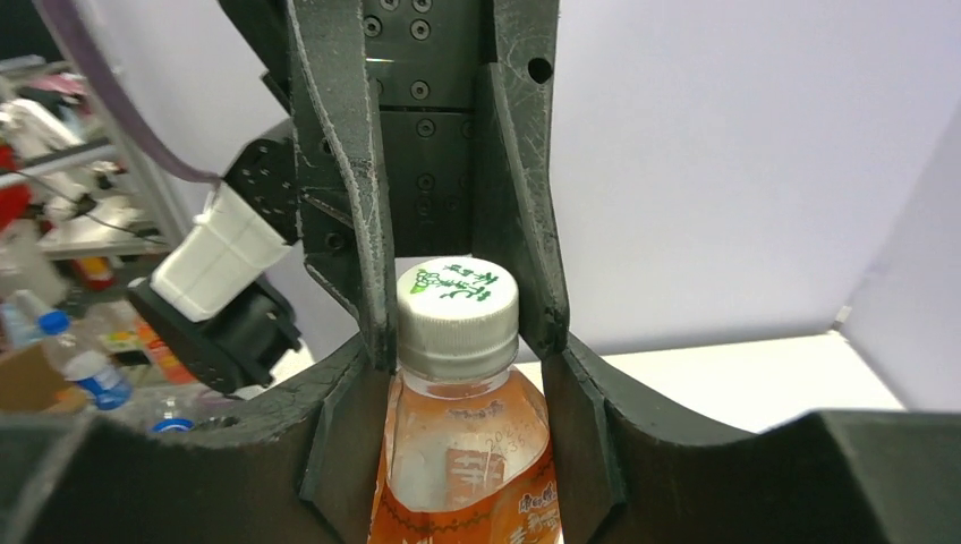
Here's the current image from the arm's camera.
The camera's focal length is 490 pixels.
Operator: Counting pixel rows from the top of the image, which of the white cap at (458, 289) or the wide orange bottle at (468, 484) has the lower row index?
Robot: The white cap
Operator: If you crop this photo from the top edge downward, is the wide orange bottle at (468, 484) the last of the two to be cut away, compared with the white cap at (458, 289)?
Robot: Yes
